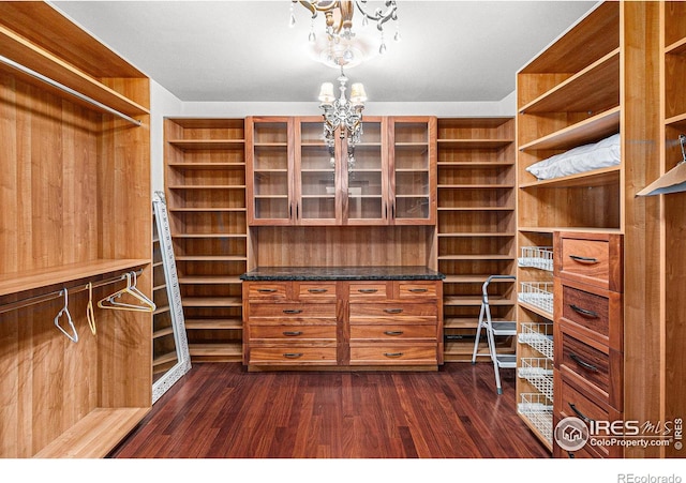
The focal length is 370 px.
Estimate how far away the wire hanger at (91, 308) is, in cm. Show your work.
Endpoints: (88, 283), (92, 335)
Actual size ~ 27.5 cm
Apparent size = sqrt((92 - 88)**2 + (335 - 283)**2) = 52 px
Distance = focal length * actual size / apparent size = 370 * 27.5 / 52 = 195.7 cm
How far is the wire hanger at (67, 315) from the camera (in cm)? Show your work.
Endpoints: (63, 288), (76, 343)
Actual size ~ 26.5 cm
Apparent size = sqrt((76 - 63)**2 + (343 - 288)**2) = 57 px
Distance = focal length * actual size / apparent size = 370 * 26.5 / 57 = 172.0 cm
